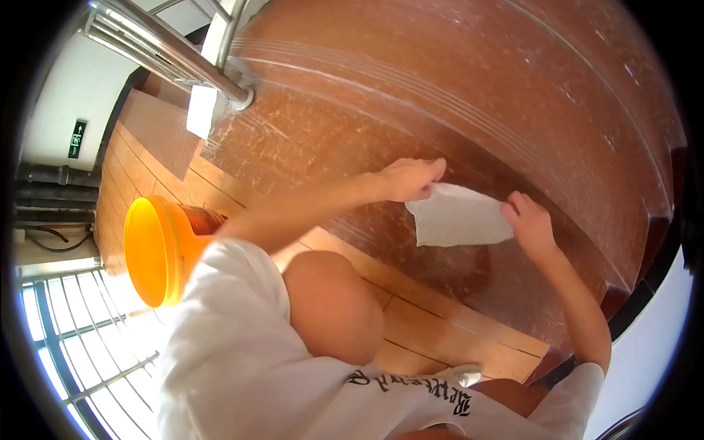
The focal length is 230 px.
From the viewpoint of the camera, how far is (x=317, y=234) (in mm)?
782

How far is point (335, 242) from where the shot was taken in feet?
2.457

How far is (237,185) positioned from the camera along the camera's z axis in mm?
780

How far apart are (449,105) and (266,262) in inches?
16.20

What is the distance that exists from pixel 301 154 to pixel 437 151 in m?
0.350

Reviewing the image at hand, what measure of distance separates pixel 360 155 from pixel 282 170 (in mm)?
210

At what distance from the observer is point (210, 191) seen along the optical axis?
79.4cm

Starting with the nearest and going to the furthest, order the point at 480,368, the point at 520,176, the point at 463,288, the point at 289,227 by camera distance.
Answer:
the point at 289,227 → the point at 520,176 → the point at 463,288 → the point at 480,368

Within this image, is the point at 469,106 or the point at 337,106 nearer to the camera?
the point at 469,106

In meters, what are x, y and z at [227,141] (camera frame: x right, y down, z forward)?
(-0.412, -0.247, 0.601)

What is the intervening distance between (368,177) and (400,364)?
2.230 feet

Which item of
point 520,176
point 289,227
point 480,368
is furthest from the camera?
point 480,368

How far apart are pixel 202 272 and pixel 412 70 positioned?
49.6 cm

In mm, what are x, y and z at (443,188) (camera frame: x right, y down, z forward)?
(175, -62, 428)

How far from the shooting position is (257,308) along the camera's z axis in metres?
0.183

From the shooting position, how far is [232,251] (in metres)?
0.222

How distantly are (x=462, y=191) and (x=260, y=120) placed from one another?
1.892 ft

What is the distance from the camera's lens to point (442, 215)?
496 millimetres

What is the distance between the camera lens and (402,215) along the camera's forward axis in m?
0.532

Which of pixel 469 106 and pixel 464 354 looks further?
pixel 464 354

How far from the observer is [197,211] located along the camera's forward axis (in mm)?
574

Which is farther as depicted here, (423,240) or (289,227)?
(423,240)

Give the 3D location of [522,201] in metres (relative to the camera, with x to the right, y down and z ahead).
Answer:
(0.300, -0.033, 0.325)
